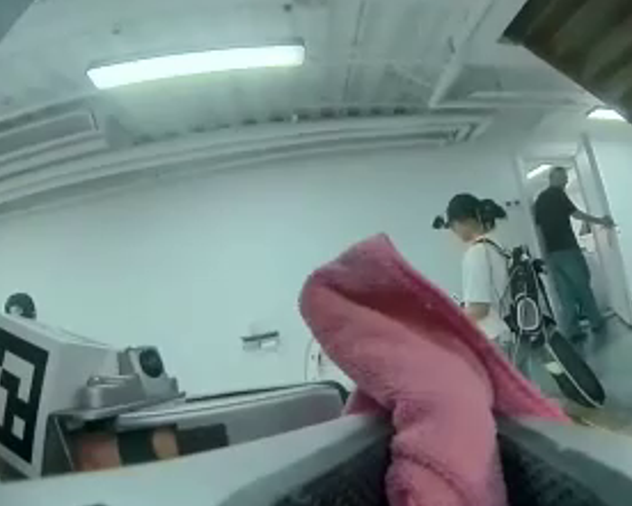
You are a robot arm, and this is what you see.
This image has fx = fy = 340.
distance camera to point x=273, y=214 = 3.12 meters
point x=530, y=90 distance from viewpoint = 2.53 meters
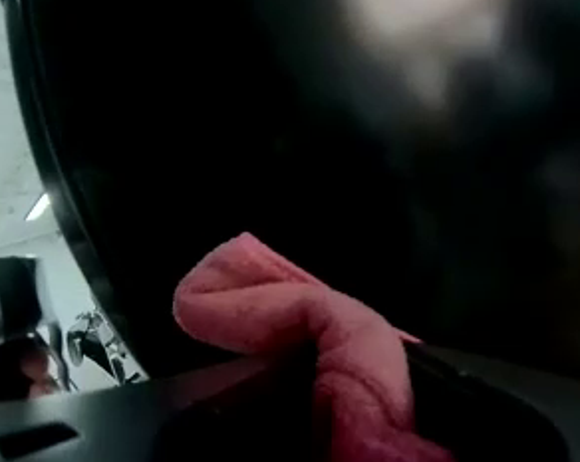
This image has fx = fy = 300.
distance camera to point x=360, y=437 = 0.07 meters
point x=340, y=371 distance from viewpoint = 0.08 meters
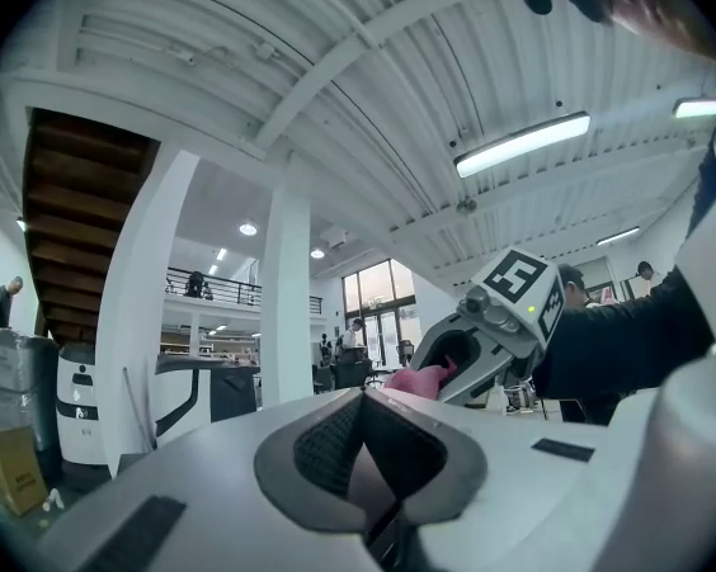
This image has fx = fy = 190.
distance camera to point x=485, y=234 = 2.87 meters
point x=452, y=179 distance from viewpoint = 1.80 meters
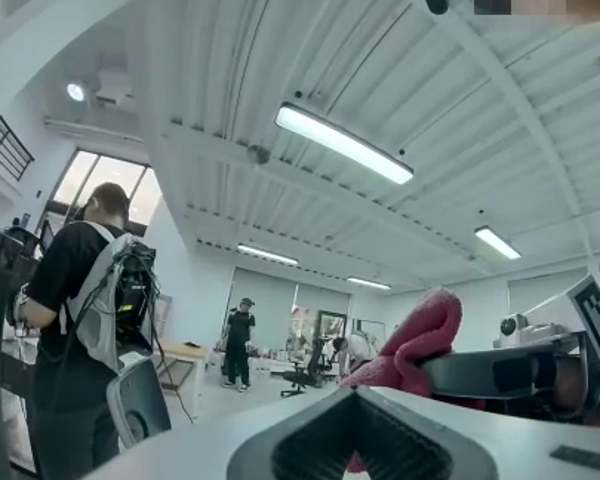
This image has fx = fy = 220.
distance camera to point x=200, y=185 = 3.37 meters
point x=334, y=194 distance from viewpoint = 2.70 meters
